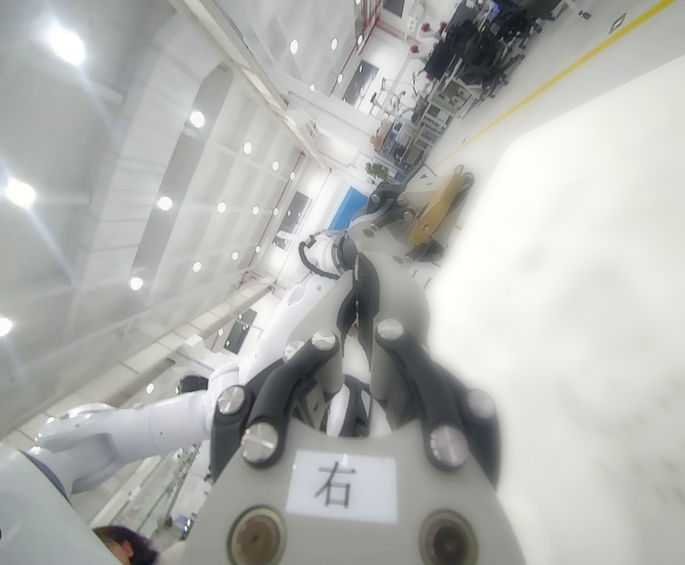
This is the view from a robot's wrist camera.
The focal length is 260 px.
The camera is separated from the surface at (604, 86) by 1359 millimetres.
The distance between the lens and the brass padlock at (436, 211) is 176 millimetres.
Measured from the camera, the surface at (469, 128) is 4165 millimetres away.
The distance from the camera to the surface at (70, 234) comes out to 3065 millimetres.
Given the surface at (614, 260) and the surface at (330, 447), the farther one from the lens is the surface at (614, 260).
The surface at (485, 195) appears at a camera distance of 528 millimetres.
